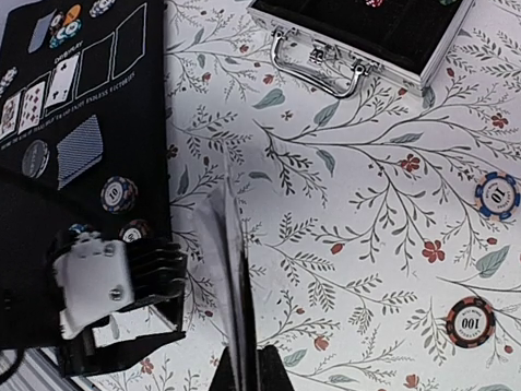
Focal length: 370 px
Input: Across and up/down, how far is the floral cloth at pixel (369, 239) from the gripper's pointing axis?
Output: 99 mm to the right; 86 mm down.
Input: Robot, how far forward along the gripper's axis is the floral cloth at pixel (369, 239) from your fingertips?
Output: 173 mm.
